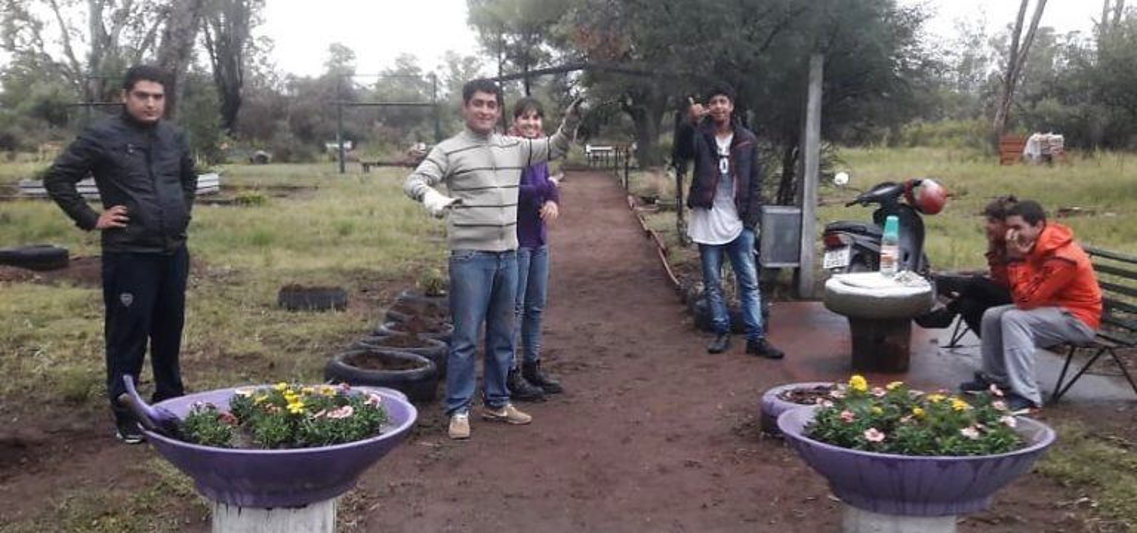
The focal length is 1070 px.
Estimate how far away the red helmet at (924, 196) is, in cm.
653.1
